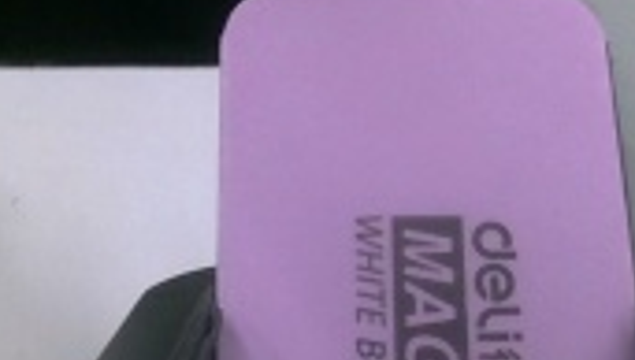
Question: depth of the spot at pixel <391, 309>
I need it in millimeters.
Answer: Roughly 89 mm.

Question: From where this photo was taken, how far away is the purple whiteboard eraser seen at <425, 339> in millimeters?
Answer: Estimated at 88 mm.

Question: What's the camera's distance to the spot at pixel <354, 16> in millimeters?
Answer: Close to 102 mm.

